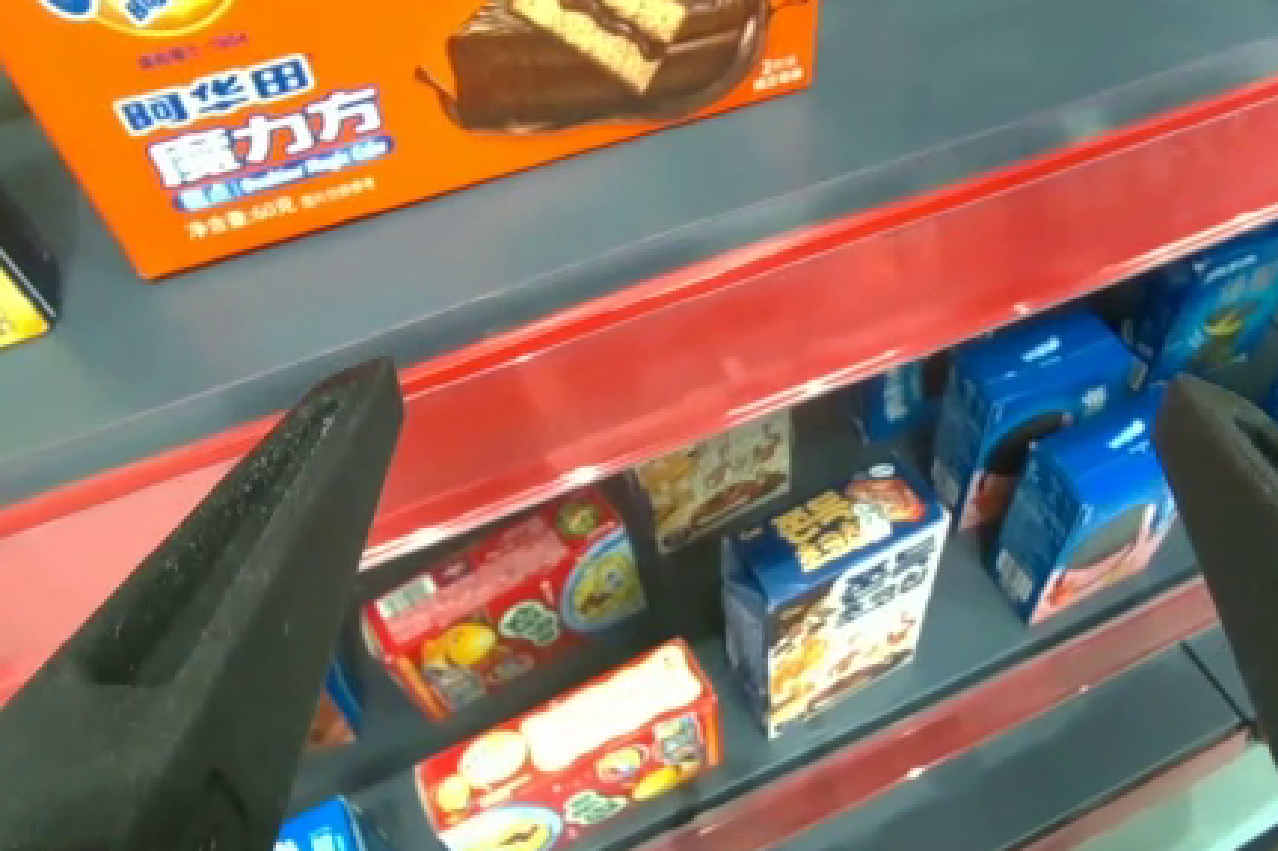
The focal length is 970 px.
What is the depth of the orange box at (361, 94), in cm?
20.4
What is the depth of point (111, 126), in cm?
18.3
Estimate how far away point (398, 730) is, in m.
0.537
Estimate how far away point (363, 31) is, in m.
0.190
